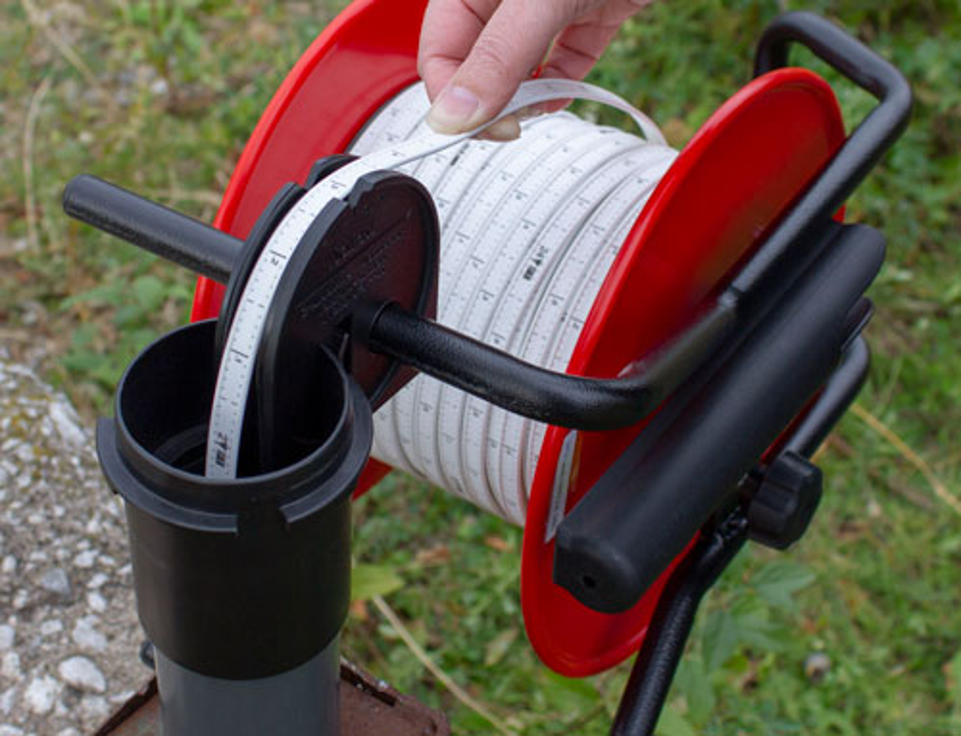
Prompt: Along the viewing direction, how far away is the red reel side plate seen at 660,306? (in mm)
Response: Its depth is about 621mm.

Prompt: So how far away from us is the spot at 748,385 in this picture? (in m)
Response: 0.62m from the camera.

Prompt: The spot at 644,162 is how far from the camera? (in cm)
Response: I'd say 71cm.

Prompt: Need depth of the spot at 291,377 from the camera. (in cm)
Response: Roughly 50cm.

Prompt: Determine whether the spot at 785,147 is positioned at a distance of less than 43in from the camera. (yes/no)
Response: yes

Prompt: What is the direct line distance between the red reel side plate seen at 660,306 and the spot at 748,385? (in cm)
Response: I'd say 4cm.

